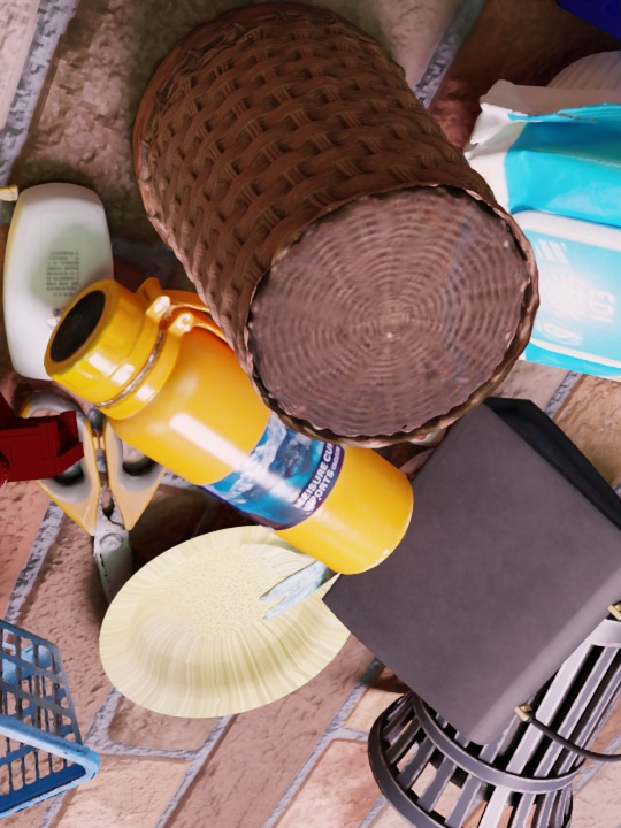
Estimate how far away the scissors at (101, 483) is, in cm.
69.3
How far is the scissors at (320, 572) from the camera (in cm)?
70.7
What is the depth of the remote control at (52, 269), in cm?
57.9
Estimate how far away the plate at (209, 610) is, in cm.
75.1
